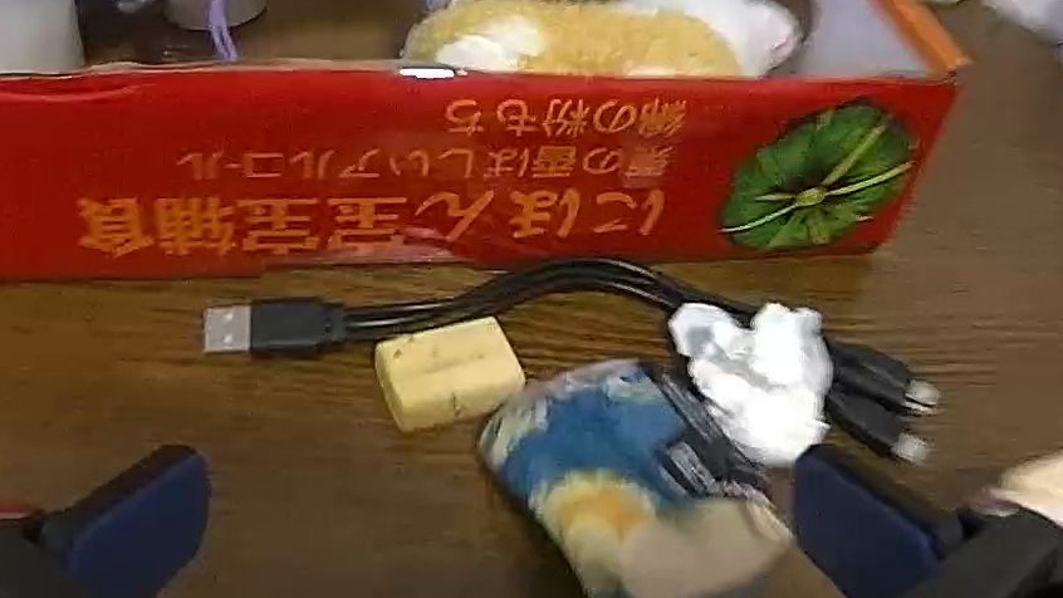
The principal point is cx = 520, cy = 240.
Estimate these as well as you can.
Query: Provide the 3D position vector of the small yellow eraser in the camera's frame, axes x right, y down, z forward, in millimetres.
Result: (-15, 36, 216)
